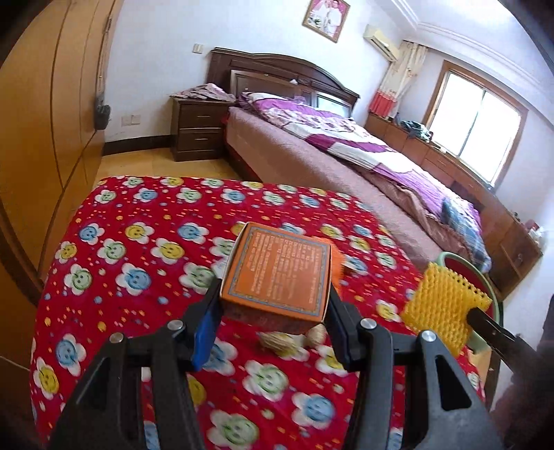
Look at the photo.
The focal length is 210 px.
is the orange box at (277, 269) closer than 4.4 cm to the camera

no

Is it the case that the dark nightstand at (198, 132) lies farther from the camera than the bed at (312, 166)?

yes

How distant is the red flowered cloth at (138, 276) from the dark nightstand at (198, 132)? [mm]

approx. 1590 mm

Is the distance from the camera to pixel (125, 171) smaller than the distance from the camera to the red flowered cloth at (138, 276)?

no

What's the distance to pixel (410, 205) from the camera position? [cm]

approx. 75.6 cm

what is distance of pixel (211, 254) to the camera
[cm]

approx. 24.5 cm

